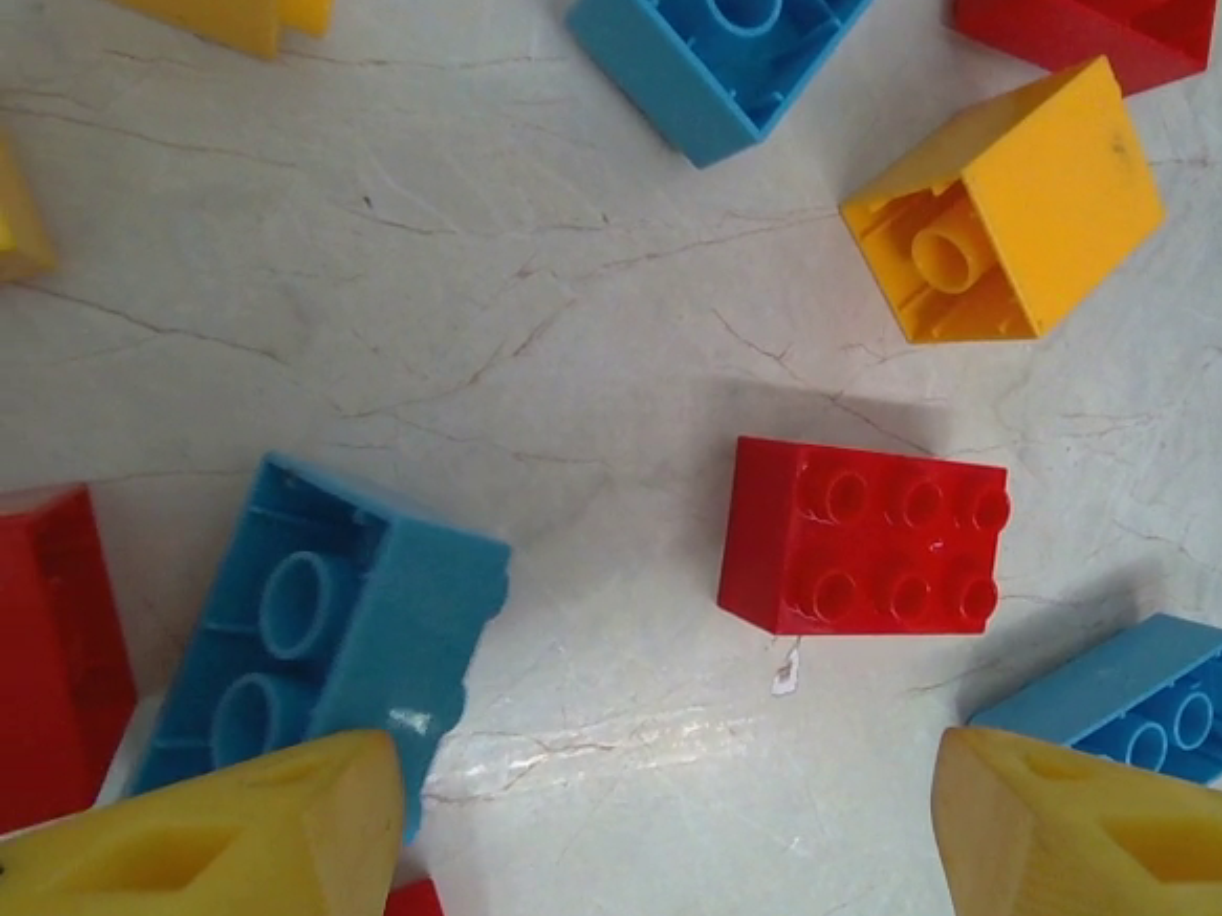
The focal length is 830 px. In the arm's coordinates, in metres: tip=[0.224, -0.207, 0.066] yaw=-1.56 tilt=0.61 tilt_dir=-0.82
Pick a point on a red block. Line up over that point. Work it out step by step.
Red block: pixel (849, 543)
Where the gripper would land: (527, 661)
Error right in the image ≈ 0.050 m
Error up in the image ≈ 0.018 m
Image right, in the arm's axes = (cos(yaw), sin(yaw)) = (cos(-1.56), sin(-1.56)) = (0.011, -1.000)
Image up, in the arm's axes = (-sin(yaw), cos(yaw)) = (1.000, 0.011)
Move = error right · image right + error up · image up = 0.050 · (0.011, -1.000) + 0.018 · (1.000, 0.011) = (0.019, -0.050) m
Target = tip + move = (0.224, -0.207) + (0.019, -0.050) = (0.243, -0.257) m
Length of the move = √(0.019² + (-0.050)²) = 0.053 m
Lined up before moving (within 0.02 m)? 0.053 ≥ 0.02, so no
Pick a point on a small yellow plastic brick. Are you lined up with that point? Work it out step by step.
Small yellow plastic brick: pixel (990, 231)
Where the gripper would land: (527, 661)
Error right in the image ≈ 0.066 m
Error up in the image ≈ 0.069 m
Image right, in the arm's axes = (cos(yaw), sin(yaw)) = (cos(-1.56), sin(-1.56)) = (0.011, -1.000)
Image up, in the arm's axes = (-sin(yaw), cos(yaw)) = (1.000, 0.011)
Move = error right · image right + error up · image up = 0.066 · (0.011, -1.000) + 0.069 · (1.000, 0.011) = (0.070, -0.065) m
Target = tip + move = (0.224, -0.207) + (0.070, -0.065) = (0.294, -0.272) m
Length of the move = √(0.070² + (-0.065)²) = 0.096 m
Lined up (within 0.02 m)? 0.096 ≥ 0.02, so no
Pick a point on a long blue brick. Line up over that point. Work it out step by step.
Long blue brick: pixel (1147, 701)
Where the gripper would land: (527, 661)
Error right in the image ≈ 0.134 m
Error up in the image ≈ -0.022 m
Image right, in the arm's axes = (cos(yaw), sin(yaw)) = (cos(-1.56), sin(-1.56)) = (0.011, -1.000)
Image up, in the arm's axes = (-sin(yaw), cos(yaw)) = (1.000, 0.011)
Move = error right · image right + error up · image up = 0.134 · (0.011, -1.000) + (-0.022) · (1.000, 0.011) = (-0.021, -0.134) m
Target = tip + move = (0.224, -0.207) + (-0.021, -0.134) = (0.203, -0.341) m
Length of the move = √((-0.021)² + (-0.134)²) = 0.136 m
Lined up before moving (within 0.02 m)? 0.136 ≥ 0.02, so no
